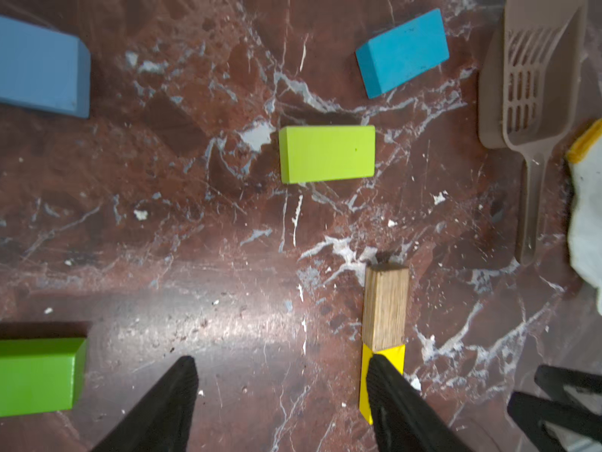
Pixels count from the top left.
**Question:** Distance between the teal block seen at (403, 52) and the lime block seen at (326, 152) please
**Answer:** 81 mm

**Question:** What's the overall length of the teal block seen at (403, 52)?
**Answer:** 64 mm

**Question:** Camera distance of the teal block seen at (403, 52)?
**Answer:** 162 mm

